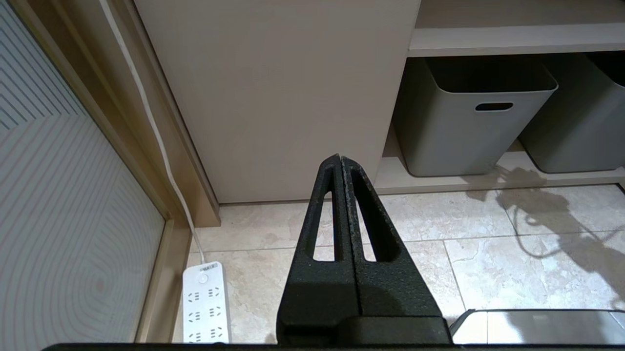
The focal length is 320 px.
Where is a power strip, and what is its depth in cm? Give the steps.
Position in the image: (205, 294)
Opposite edges: (183, 302), (227, 301)
Span in pixels = √((227 − 183)² + (302 − 301)²) = 44 px
Actual span ≈ 9.5 cm
Distance from the camera = focal length × actual span ÷ span in pixels = 320 × 9.5 ÷ 44 = 69.1 cm
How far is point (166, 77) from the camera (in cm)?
51.6
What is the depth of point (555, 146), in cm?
80.9
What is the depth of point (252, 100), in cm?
56.8
